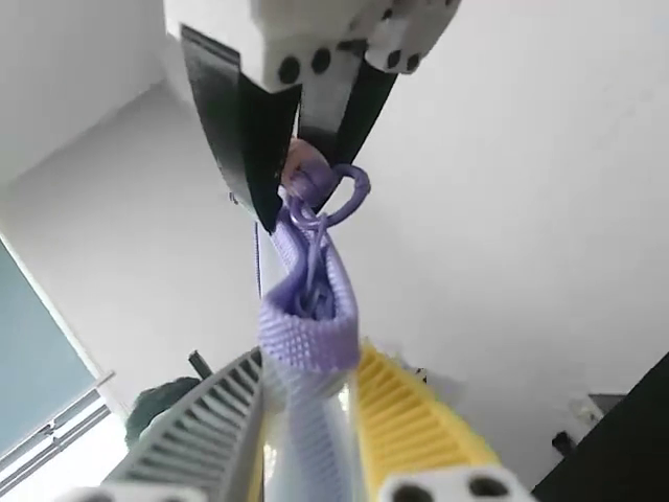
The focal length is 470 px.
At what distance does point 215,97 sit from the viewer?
11.4 cm

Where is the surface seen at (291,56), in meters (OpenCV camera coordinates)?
(-0.007, -0.042, 0.106)

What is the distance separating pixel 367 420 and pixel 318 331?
2.1 centimetres

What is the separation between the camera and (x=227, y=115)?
0.117 m

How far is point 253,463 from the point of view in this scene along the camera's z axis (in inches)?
3.64

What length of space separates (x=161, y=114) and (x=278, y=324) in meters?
1.525

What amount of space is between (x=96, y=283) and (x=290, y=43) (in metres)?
1.525

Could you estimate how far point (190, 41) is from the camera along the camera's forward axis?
0.105 metres

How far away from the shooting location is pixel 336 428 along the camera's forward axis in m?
0.103

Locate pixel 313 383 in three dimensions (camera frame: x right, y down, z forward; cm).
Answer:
(-0.2, 3.0, 10.3)

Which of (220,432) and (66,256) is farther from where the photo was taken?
(66,256)

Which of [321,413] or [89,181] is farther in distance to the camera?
[89,181]

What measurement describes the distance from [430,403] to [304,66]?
0.080m

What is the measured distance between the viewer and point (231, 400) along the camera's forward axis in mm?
99

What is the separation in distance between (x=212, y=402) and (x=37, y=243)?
5.247ft

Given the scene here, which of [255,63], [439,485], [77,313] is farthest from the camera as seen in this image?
[77,313]

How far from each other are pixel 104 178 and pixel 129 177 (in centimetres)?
7.6

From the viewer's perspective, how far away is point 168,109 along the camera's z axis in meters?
1.484

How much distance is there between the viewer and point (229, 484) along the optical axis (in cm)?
8.0

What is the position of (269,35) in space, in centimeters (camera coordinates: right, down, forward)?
(-1.1, -4.2, 9.6)

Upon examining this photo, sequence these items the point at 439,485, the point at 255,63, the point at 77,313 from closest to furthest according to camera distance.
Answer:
1. the point at 439,485
2. the point at 255,63
3. the point at 77,313

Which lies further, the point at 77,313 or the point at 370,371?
the point at 77,313

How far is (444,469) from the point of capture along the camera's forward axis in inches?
3.21
